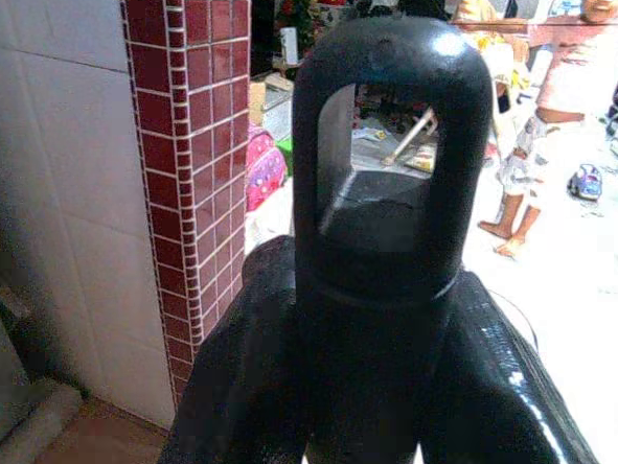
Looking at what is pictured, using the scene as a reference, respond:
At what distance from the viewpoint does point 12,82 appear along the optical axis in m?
0.579

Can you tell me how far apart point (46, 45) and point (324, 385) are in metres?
0.611

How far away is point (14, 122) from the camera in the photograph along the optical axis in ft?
2.028

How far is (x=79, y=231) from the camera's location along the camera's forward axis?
0.679 metres

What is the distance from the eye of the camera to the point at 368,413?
0.216ft

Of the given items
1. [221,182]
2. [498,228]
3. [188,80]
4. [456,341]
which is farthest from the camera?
[498,228]

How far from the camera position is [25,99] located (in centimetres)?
58.4

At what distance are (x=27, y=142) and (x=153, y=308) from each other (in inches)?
12.11

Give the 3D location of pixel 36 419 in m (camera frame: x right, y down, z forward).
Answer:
(-0.531, 0.366, 0.840)

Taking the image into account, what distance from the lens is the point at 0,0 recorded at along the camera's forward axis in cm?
51.4

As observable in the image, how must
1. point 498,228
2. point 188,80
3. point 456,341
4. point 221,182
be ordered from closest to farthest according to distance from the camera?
point 456,341, point 188,80, point 221,182, point 498,228

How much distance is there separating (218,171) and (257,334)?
1.825 ft

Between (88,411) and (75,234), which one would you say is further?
(88,411)

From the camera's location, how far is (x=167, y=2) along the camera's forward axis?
42.5 cm

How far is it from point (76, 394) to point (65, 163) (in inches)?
21.82

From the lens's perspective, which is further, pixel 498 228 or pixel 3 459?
pixel 498 228

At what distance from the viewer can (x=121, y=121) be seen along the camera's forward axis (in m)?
0.529

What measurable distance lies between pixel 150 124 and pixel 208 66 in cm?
9.8

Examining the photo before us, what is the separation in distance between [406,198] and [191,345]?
68.6 cm

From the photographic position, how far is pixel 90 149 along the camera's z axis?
1.897 feet

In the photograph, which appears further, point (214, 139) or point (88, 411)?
point (88, 411)

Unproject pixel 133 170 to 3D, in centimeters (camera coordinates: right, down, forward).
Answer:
(-23.0, -8.0, 56.1)

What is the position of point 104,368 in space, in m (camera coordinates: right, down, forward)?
(-0.416, 0.277, 0.873)
